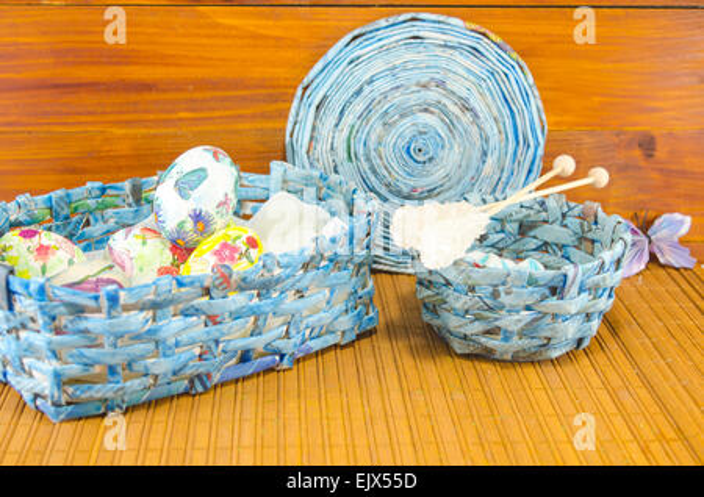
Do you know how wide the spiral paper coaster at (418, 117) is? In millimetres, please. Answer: around 179 mm
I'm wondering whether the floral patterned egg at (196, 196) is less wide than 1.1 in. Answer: no
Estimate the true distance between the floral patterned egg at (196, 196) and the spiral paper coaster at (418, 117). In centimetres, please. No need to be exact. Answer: around 19 cm
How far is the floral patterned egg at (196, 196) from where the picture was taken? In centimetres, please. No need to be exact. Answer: around 71 cm
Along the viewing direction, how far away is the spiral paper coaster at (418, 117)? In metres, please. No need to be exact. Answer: around 0.82 m
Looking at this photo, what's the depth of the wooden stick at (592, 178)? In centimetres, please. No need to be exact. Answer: around 76 cm
